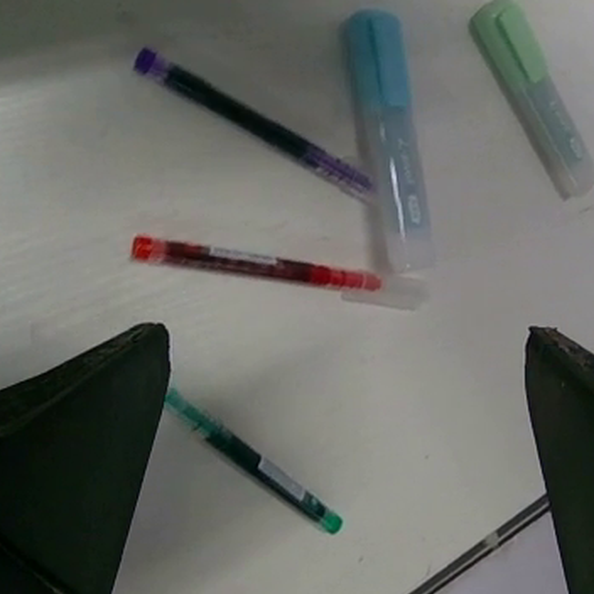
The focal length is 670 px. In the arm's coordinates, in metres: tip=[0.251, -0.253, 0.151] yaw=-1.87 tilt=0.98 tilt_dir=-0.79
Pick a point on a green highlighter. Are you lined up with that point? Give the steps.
Green highlighter: pixel (502, 31)
Spot straight below the gripper: (157, 290)
Offset right in the image ≈ 0.168 m
Offset up in the image ≈ 0.122 m
Image right, in the arm's axes = (cos(yaw), sin(yaw)) = (cos(-1.87), sin(-1.87)) = (-0.295, -0.956)
Image up, in the arm's axes = (-sin(yaw), cos(yaw)) = (0.956, -0.295)
Move = offset right × image right + offset up × image up = 0.168 × (-0.295, -0.956) + 0.122 × (0.956, -0.295) = (0.067, -0.197) m
Goal = tip + move = (0.251, -0.253) + (0.067, -0.197) = (0.318, -0.450) m
Length of the move = √(0.067² + (-0.197)²) = 0.208 m
Lined up (within 0.02 m)? 0.208 ≥ 0.02, so no
